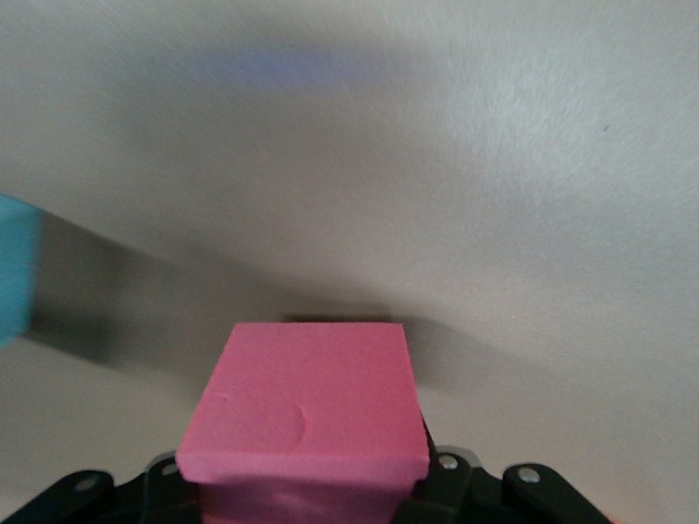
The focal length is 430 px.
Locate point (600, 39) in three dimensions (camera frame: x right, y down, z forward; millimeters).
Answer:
(76, -67, 129)

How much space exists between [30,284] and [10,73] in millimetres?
80

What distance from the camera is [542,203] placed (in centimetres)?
14.8

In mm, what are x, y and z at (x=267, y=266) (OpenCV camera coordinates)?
(-31, 2, 164)

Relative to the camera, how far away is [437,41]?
0.133 metres

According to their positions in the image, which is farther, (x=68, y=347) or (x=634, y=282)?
(x=68, y=347)

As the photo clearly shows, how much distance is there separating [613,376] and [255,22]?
185 mm

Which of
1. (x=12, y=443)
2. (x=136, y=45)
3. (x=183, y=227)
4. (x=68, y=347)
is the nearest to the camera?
(x=136, y=45)

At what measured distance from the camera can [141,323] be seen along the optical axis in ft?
0.582

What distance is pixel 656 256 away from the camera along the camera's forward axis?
15.2 centimetres

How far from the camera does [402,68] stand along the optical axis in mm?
136

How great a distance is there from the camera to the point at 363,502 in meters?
0.105

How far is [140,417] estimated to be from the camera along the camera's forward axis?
0.196 meters

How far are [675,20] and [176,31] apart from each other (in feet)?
0.498

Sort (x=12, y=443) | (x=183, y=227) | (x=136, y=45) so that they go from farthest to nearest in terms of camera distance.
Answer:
(x=12, y=443)
(x=183, y=227)
(x=136, y=45)

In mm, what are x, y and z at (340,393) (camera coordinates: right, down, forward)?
(-3, 36, 119)

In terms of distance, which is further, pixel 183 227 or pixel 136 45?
pixel 183 227

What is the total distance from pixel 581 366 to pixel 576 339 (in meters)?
0.013

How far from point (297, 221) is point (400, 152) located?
44mm

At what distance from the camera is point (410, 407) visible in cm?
11.4

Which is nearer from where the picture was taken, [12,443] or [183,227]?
[183,227]

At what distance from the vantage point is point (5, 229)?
15.1cm

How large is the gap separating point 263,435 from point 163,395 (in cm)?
10.6
